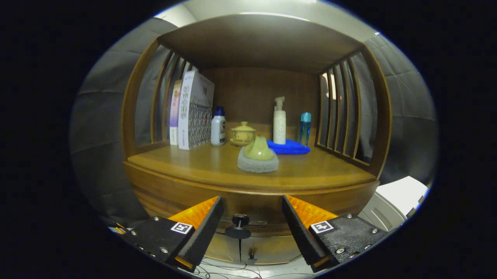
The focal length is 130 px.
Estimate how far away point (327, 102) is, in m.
0.41
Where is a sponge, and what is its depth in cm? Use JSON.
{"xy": [254, 166], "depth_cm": 21.5}
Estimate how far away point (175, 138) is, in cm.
34.6
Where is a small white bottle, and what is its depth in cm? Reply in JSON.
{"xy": [218, 125], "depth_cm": 36.7}
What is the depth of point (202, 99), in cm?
35.3
